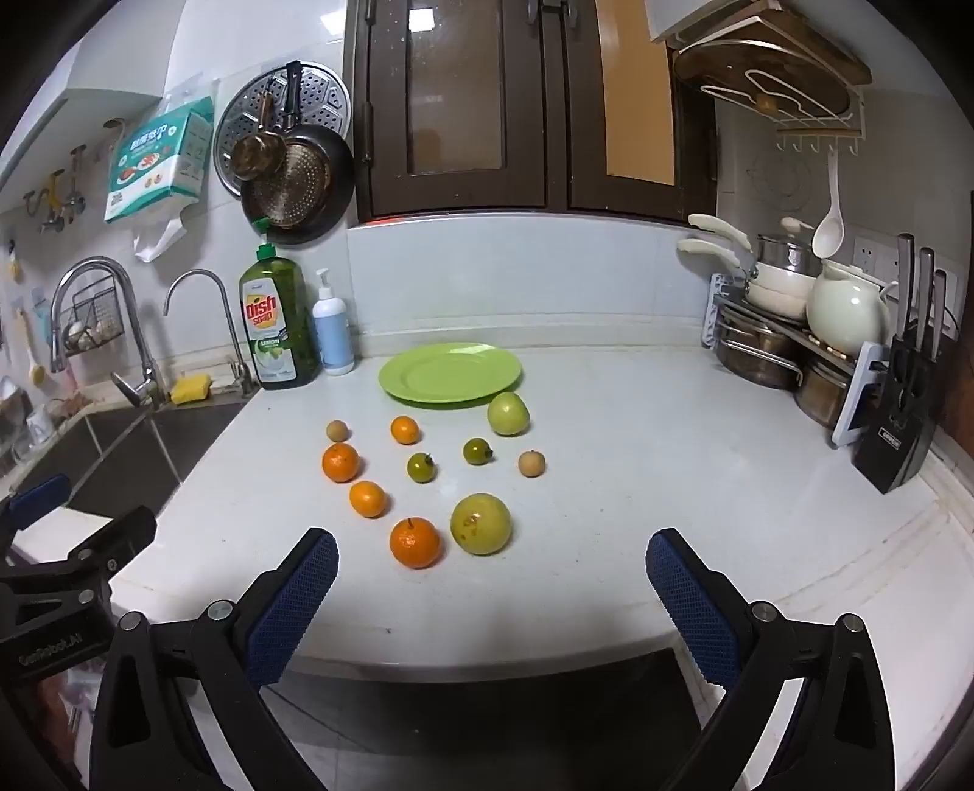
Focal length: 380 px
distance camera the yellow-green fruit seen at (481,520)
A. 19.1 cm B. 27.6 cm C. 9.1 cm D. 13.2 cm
B
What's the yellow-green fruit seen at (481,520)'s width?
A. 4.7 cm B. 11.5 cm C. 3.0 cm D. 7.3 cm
A
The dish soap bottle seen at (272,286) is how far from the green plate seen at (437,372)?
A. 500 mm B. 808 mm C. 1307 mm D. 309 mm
D
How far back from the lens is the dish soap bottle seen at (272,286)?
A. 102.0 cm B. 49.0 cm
B
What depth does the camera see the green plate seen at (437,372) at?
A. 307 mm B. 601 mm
B
